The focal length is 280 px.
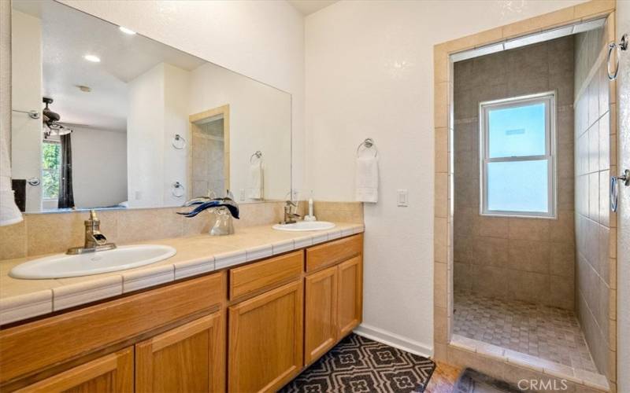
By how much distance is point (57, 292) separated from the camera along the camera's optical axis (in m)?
0.77

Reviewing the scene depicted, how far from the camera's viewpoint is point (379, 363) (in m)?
1.87

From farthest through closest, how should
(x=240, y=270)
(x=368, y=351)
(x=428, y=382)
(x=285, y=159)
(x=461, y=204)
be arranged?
(x=461, y=204) → (x=285, y=159) → (x=368, y=351) → (x=428, y=382) → (x=240, y=270)

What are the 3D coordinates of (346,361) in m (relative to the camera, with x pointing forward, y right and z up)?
(1.88, 0.21, -1.10)

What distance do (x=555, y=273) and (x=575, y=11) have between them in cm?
227

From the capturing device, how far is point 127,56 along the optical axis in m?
1.47

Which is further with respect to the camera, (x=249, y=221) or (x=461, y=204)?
(x=461, y=204)

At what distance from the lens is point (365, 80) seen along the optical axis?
2.22 m

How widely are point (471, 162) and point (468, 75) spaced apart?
96 cm

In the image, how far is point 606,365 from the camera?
4.85ft

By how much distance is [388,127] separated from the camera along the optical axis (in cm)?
211

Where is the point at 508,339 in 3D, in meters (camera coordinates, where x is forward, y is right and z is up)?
(2.11, 1.43, -1.06)

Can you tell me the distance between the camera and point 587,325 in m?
1.98

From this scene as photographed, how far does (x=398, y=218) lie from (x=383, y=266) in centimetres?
39

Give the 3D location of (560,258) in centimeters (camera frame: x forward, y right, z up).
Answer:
(267, 230, -58)

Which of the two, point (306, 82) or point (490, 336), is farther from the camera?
point (306, 82)

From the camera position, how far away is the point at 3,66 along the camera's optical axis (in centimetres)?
111

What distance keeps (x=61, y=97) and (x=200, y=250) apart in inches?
36.4

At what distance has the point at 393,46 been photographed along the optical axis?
2092 millimetres

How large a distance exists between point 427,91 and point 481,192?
1.71m

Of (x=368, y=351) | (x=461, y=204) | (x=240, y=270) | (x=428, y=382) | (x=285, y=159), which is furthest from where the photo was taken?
(x=461, y=204)

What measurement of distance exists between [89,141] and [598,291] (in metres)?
2.91
